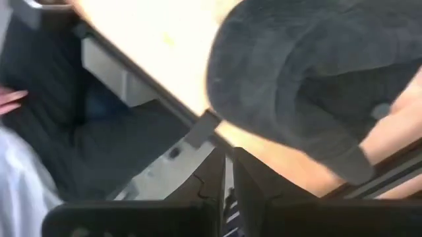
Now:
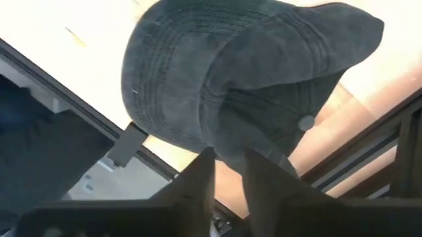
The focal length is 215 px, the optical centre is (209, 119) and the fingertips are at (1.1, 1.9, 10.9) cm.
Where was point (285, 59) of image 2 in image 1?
[364, 45]
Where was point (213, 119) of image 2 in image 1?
[290, 104]
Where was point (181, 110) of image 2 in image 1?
[258, 96]
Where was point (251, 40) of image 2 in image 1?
[330, 30]
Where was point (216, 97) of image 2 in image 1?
[294, 83]
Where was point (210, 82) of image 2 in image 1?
[288, 70]
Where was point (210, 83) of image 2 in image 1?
[288, 70]
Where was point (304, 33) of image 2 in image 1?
[387, 20]
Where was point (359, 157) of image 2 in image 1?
out of view
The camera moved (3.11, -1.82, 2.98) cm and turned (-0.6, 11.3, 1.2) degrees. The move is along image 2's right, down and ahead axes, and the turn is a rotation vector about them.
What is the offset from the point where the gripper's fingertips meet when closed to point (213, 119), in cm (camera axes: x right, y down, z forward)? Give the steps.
In image 1: (290, 104)
Lens distortion: small
Without the rotation = (290, 104) rotated by (0.6, -11.3, -1.2) degrees = (244, 101)
Shift in x = 244 - 213 = 31 px
Pixels from centre = 244 - 209 = 35 px
Depth = (focal length * move right - pixels from centre * move ahead) / shift = (215 * 3.11 - 35 * 2.98) / 31 = (668.65 - 104.3) / 31 = 564.35 / 31 = 18.2 cm
Right of the camera = (x - centre x) * depth / focal length = (213 - 209) * 18.2 / 215 = 0.3 cm
Down from the camera = (y - centre y) * depth / focal length = (119 - 119) * 18.2 / 215 = 0.0 cm
From the fingertips = (right, down, depth) - fingertips = (0.3, 0.0, 18.2) - (1.1, 1.9, 10.9) = (-0.8, -1.9, 7.3) cm
Would closing now pinch that exact spot? no
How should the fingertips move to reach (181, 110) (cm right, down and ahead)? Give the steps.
In image 1: (258, 96)
Lens distortion: small
Without the rotation = (258, 96) rotated by (0.6, -11.3, -1.2) degrees = (214, 94)
Shift in x = 214 - 181 = 33 px
Pixels from centre = 214 - 209 = 5 px
Depth = (focal length * move right - pixels from centre * move ahead) / shift = (215 * 3.11 - 5 * 2.98) / 33 = (668.65 - 14.9) / 33 = 653.75 / 33 = 19.8 cm
Right of the camera = (x - centre x) * depth / focal length = (181 - 209) * 19.8 / 215 = -2.6 cm
Down from the camera = (y - centre y) * depth / focal length = (110 - 119) * 19.8 / 215 = -0.8 cm
From the fingertips = (right, down, depth) - fingertips = (-2.6, -0.8, 19.8) - (1.1, 1.9, 10.9) = (-3.7, -2.7, 8.9) cm
Would closing now pinch that exact spot? no
